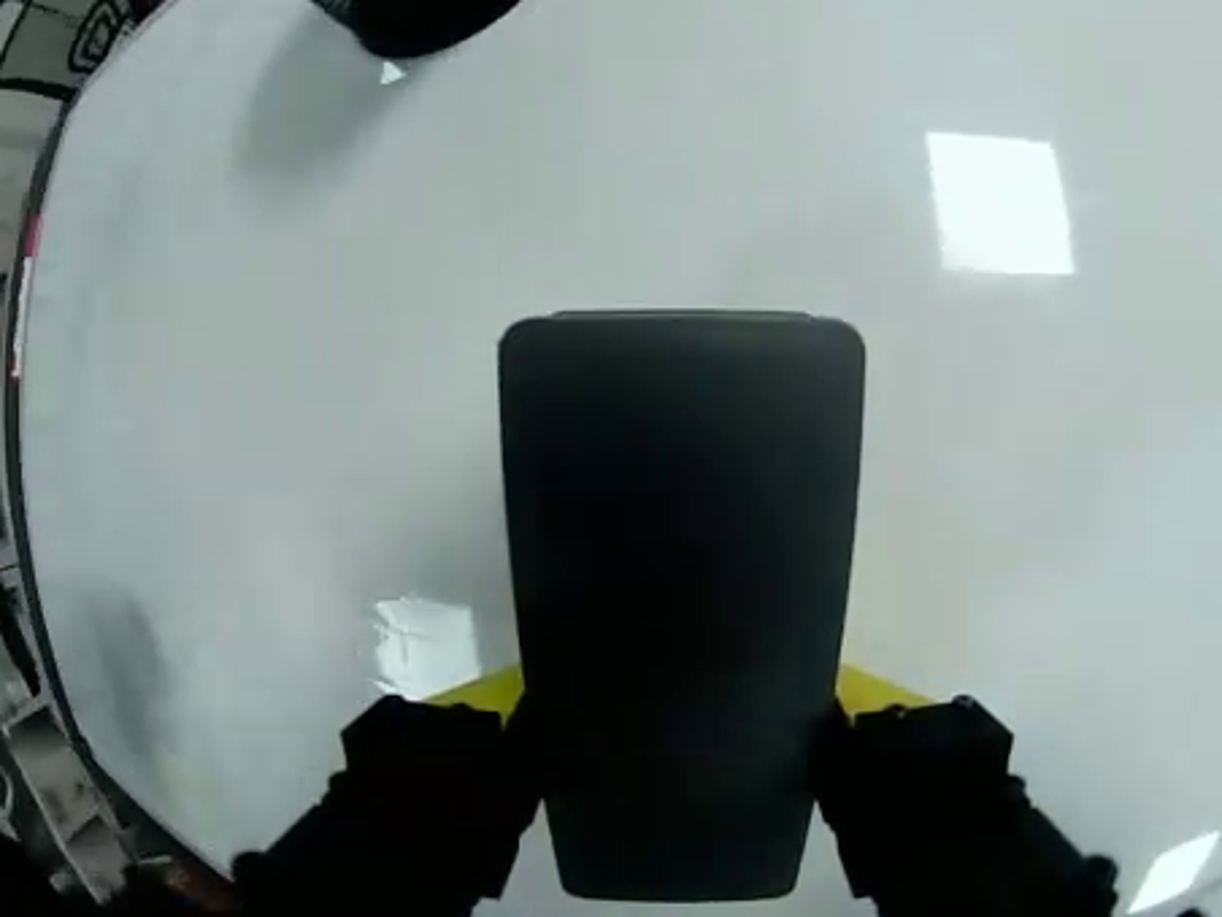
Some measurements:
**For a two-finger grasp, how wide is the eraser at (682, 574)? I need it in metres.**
0.049

